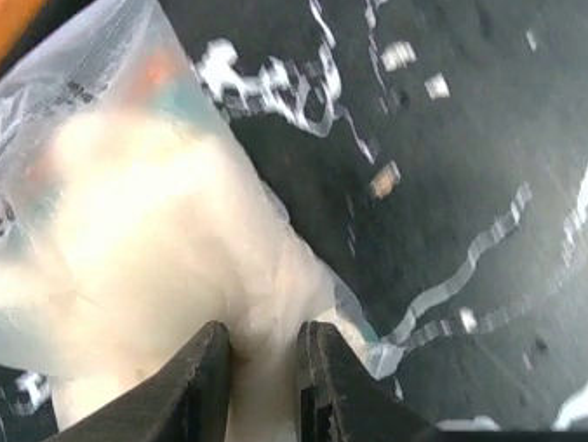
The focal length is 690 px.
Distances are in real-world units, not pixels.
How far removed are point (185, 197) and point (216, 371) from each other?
3.9 centimetres

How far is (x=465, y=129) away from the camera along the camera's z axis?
0.510 feet

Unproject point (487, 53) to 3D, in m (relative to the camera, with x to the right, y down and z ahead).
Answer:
(0.043, -0.037, 0.154)

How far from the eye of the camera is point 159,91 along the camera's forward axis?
14.4cm

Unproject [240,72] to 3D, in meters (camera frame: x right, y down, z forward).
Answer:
(-0.013, -0.036, 0.168)

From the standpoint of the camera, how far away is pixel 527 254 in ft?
0.498

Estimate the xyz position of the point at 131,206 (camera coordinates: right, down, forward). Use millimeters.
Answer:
(-34, -3, 144)

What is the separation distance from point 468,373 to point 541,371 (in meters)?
0.016

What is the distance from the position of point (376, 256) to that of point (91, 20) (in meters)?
0.081

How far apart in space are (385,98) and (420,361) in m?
0.061

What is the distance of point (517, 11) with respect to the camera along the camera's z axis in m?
0.153

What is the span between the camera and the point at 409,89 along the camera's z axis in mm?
158

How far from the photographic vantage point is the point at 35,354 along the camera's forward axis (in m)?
0.153

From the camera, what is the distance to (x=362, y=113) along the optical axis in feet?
0.528

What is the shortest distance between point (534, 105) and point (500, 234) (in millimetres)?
29

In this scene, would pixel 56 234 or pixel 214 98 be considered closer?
pixel 56 234

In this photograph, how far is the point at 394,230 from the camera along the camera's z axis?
6.26 inches

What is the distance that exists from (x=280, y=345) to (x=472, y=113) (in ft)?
0.220

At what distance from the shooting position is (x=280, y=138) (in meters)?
0.166

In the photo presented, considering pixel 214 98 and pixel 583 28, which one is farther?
pixel 214 98

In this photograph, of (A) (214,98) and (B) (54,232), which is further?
(A) (214,98)
